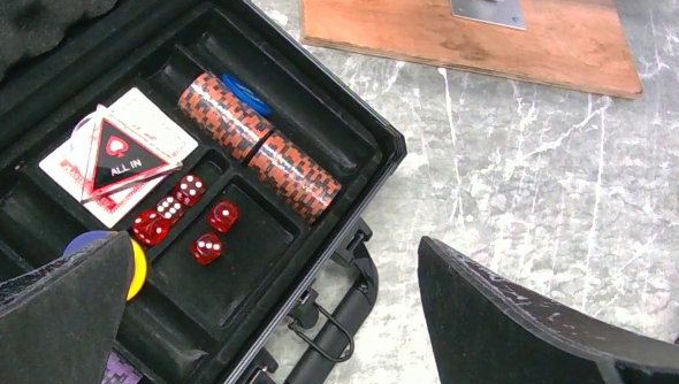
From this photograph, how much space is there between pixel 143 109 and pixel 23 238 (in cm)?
12.2

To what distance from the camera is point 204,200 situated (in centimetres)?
36.2

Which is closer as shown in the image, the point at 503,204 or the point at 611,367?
the point at 611,367

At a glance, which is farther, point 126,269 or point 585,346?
point 126,269

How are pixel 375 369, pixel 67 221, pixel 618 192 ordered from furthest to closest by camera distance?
pixel 618 192
pixel 375 369
pixel 67 221

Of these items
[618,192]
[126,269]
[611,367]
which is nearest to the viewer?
[611,367]

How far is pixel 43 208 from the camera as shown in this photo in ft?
1.041

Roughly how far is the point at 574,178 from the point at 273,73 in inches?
13.74

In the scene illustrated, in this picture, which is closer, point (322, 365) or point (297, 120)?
point (322, 365)

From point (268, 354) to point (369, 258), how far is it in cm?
11.4

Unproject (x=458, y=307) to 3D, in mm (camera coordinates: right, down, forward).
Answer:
(27, 26, 116)

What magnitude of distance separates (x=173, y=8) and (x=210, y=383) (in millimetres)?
271

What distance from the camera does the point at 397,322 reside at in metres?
0.415

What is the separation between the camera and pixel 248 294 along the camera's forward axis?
36.0 cm

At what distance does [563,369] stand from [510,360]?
1.7cm

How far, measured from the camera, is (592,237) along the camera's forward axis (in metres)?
0.536

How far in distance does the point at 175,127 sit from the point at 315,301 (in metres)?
0.168

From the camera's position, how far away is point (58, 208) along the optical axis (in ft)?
1.035

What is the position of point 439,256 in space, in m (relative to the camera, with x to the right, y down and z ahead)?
(0.025, 0.017, 0.130)

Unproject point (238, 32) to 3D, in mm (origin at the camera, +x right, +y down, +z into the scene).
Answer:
(-85, -133, 406)

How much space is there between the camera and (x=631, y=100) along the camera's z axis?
0.645m

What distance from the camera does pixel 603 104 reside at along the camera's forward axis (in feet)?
2.038

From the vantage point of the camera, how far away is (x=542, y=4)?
24.39 inches
